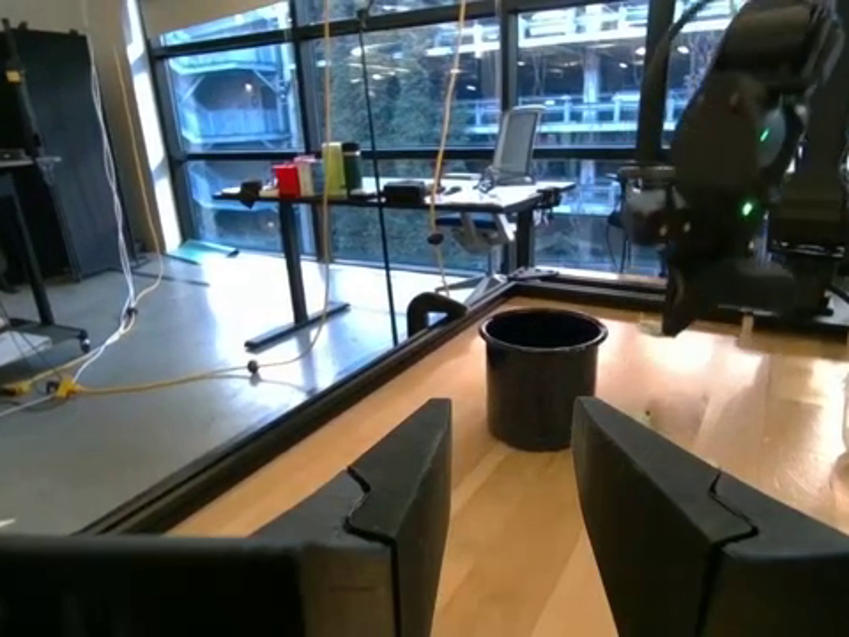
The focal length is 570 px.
<question>What gripper opening do I need for the black mug at pixel (540, 376), in centimeters? No need to be exact.</question>
<answer>8</answer>
